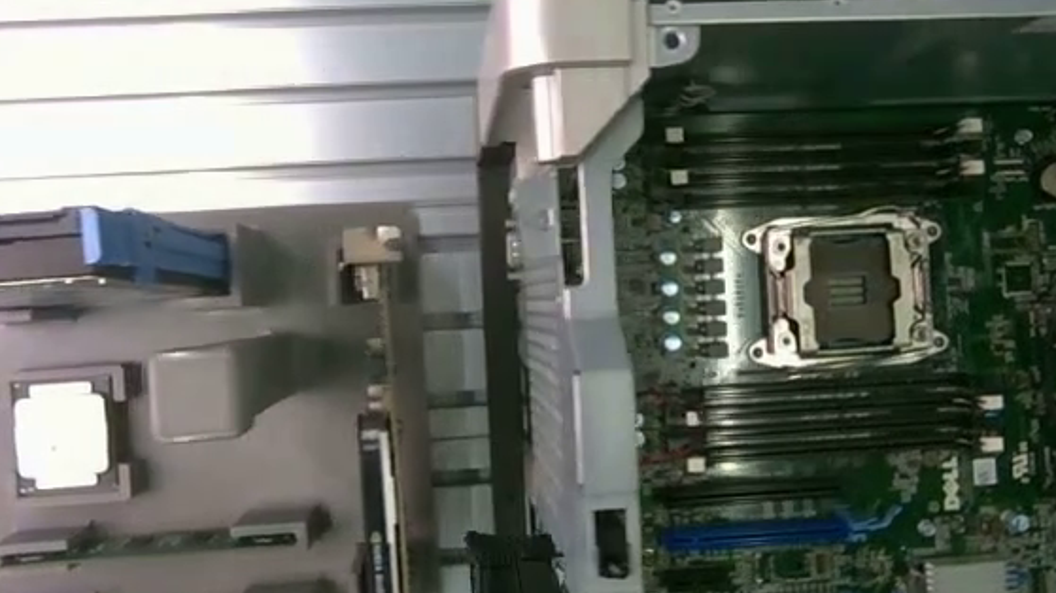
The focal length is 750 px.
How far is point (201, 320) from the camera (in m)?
0.367
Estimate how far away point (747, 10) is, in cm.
21.9
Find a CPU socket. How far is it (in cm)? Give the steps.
Position in the image: (847, 276)
Endpoints: (766, 293), (928, 284)
Apparent size = √((928 − 766)² + (293 − 284)²) = 162 px
Actual size ≈ 8.4 cm
Distance = focal length × actual size ÷ apparent size = 750 × 8.4 ÷ 162 = 38.9 cm
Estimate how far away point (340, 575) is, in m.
0.363
